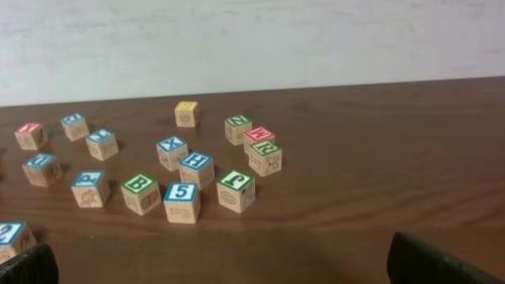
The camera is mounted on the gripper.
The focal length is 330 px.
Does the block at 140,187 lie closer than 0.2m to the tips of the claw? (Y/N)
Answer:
N
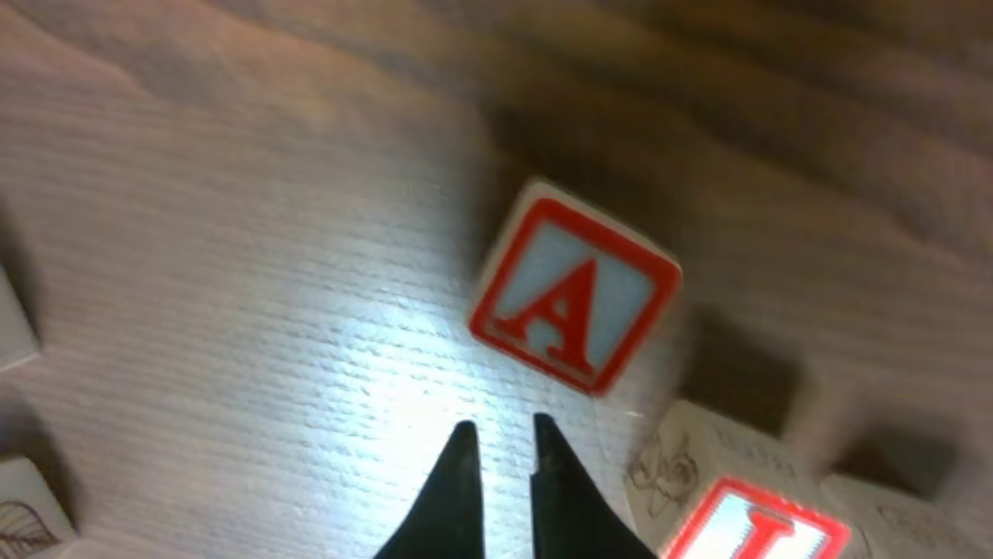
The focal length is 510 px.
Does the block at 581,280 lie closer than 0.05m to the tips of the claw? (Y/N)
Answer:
Y
